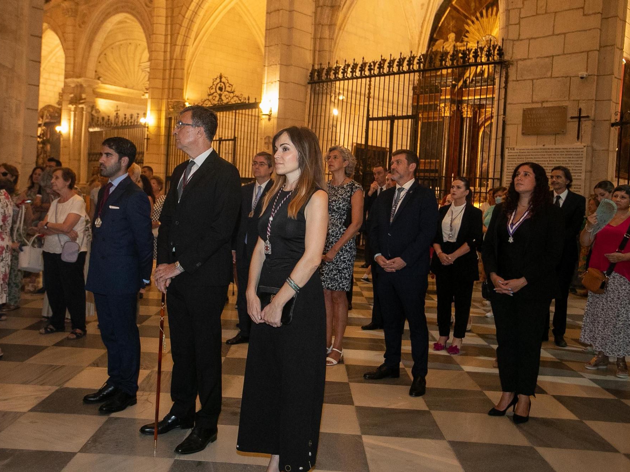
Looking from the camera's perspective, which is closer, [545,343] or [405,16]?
[545,343]

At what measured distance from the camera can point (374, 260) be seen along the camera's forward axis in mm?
5115

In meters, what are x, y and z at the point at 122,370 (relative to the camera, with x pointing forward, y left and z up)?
(3.51, 1.14, -0.79)

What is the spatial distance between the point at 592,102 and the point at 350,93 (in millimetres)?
6997

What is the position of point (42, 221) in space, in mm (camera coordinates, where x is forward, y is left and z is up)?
(4992, 2290, 119)

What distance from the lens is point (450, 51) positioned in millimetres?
15755

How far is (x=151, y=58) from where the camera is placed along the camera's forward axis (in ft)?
57.1

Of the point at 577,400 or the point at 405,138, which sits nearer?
the point at 577,400

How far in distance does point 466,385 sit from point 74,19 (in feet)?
67.3

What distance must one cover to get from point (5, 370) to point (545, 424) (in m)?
3.51

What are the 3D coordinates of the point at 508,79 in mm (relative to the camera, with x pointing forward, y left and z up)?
(9476, -3090, 2500)

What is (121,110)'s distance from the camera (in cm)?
2258

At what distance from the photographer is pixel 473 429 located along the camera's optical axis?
337 cm

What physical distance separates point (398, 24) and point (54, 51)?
53.8 ft

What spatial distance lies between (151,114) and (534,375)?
15.4m

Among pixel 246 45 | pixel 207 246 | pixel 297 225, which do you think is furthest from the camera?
pixel 246 45

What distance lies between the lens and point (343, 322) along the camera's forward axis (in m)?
4.64

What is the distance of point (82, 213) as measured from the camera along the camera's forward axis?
4.92m

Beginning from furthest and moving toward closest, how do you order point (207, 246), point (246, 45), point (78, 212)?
point (246, 45)
point (78, 212)
point (207, 246)

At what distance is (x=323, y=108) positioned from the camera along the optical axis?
12.6 m

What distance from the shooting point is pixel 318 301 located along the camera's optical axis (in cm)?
244

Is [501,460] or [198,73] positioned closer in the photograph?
[501,460]

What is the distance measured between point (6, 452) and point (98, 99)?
67.3 feet
